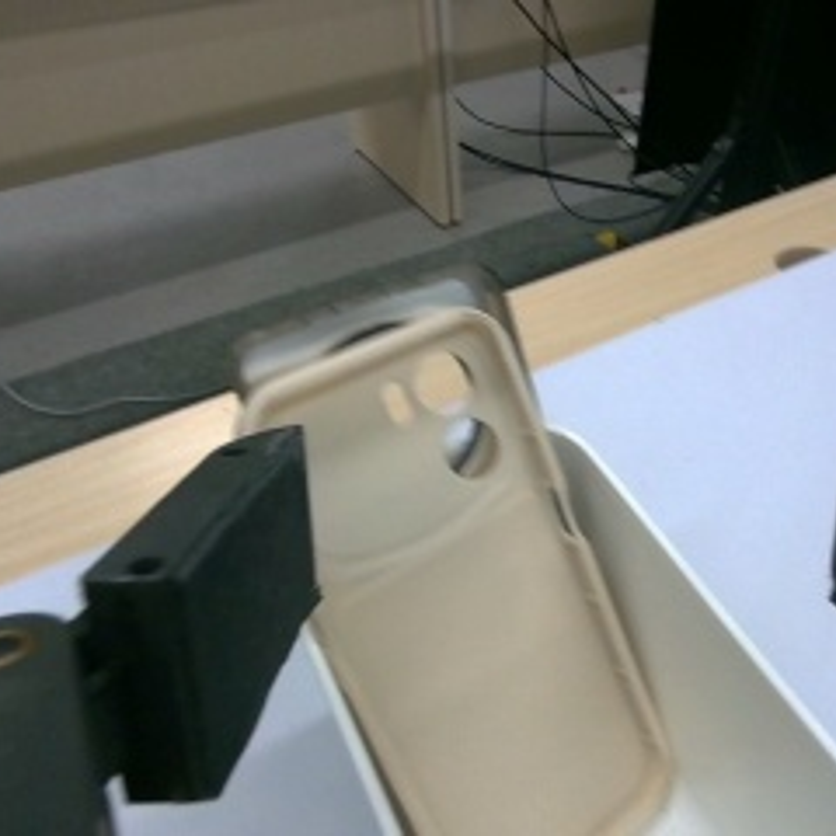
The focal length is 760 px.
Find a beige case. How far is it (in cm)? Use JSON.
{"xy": [468, 628], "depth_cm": 21.6}
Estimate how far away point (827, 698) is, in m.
0.270
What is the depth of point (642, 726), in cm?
24.1
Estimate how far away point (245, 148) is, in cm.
223.0
